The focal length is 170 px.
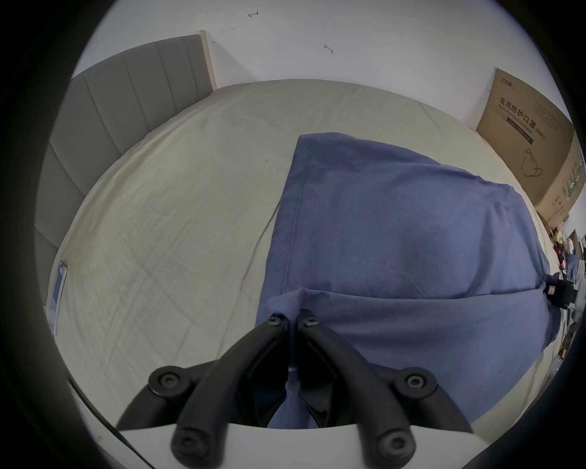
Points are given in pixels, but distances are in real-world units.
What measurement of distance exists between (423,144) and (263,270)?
0.356 meters

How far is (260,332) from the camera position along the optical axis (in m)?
0.078

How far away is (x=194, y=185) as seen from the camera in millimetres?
186

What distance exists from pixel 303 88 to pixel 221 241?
595mm

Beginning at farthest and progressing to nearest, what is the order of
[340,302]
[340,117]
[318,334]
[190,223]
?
[340,117] → [190,223] → [340,302] → [318,334]

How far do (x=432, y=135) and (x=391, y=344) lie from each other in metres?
0.444

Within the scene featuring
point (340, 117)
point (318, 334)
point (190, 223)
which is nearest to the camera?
point (318, 334)

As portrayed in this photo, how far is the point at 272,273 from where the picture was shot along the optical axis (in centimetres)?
12.7

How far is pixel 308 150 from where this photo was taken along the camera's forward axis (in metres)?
0.200

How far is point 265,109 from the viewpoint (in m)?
0.317

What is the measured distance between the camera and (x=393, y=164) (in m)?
0.184

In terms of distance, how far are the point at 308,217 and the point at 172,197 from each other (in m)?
0.169

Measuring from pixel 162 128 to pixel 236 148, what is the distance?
15.72 inches

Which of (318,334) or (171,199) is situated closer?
(318,334)

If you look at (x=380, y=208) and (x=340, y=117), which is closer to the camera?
(x=380, y=208)

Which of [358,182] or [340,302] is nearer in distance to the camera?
[340,302]

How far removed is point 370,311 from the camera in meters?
0.110

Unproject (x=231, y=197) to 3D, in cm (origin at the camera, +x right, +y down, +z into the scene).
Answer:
(-6.5, -3.9, 17.0)

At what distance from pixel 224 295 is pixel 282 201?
0.099 m

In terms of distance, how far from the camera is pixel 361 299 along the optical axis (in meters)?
0.114

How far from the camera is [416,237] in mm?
136

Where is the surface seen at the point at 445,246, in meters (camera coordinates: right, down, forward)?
(0.150, 0.012, 0.128)

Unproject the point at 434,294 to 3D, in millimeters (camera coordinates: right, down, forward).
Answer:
(118, 50, 108)
